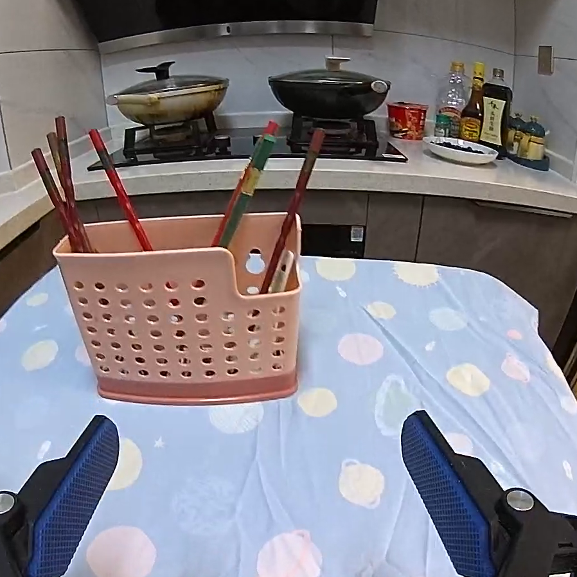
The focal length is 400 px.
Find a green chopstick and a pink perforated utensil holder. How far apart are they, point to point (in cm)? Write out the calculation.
Green chopstick: at (243, 202), depth ≈ 22.9 cm
Pink perforated utensil holder: at (171, 324), depth ≈ 29.3 cm
Gap in the image plane ≈ 9.3 cm
Depth gap = 29.3 - 22.9 = 6.4 cm
Distance = √(gap in the image plane² + depth gap²) = √(9.3² + 6.4²) = 11.3 cm
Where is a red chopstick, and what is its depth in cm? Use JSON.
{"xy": [96, 139], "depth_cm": 28.3}
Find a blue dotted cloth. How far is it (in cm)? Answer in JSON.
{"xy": [260, 562], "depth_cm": 21.9}
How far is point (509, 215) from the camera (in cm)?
74.5
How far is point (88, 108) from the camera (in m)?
1.092
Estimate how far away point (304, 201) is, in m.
0.788
